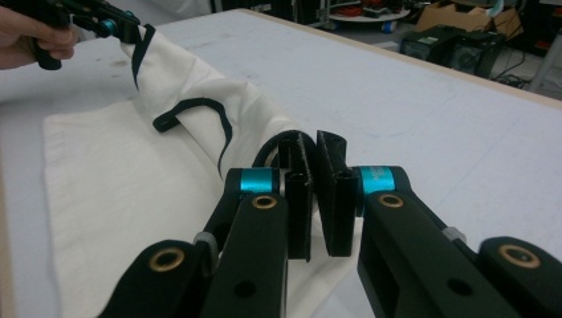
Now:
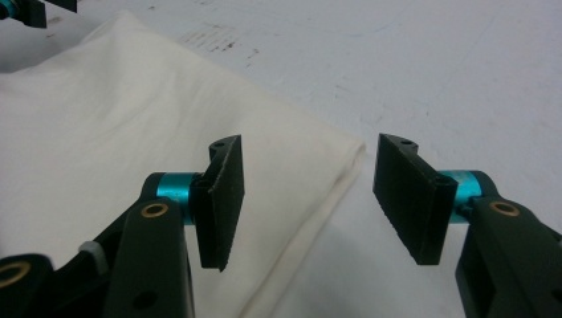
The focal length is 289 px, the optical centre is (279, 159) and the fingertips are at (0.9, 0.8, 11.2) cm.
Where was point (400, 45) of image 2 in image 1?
[412, 152]
